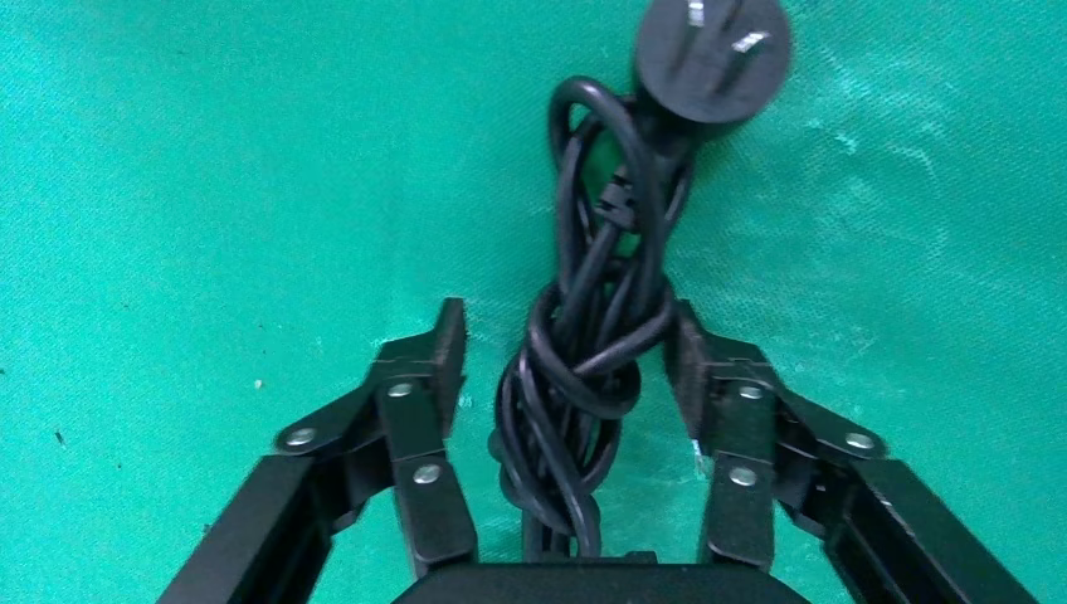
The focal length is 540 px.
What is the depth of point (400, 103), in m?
0.161
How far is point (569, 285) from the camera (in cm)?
14.4
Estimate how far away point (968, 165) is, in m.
0.148
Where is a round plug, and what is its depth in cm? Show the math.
Location: (714, 57)
Edge pixels: (634, 79), (784, 79)
Size in pixels = 784 − 634 = 150 px
True size ≈ 3.2 cm
Depth = focal length × true size / size in pixels = 540 × 3.2 / 150 = 11.5 cm
